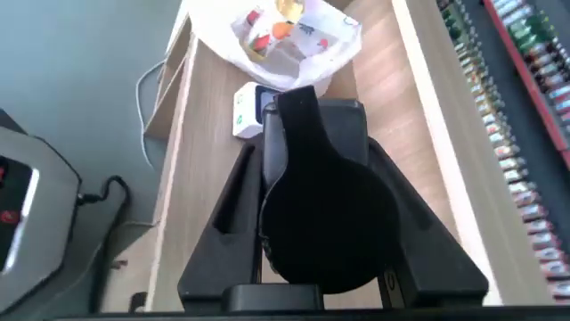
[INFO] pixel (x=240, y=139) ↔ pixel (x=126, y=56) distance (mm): 960
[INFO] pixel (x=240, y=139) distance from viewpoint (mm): 501
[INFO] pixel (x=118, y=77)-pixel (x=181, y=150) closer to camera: pixel (x=181, y=150)
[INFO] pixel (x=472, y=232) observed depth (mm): 345
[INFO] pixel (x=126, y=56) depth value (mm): 1176
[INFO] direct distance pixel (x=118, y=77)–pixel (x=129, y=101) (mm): 107
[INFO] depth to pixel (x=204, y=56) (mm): 525
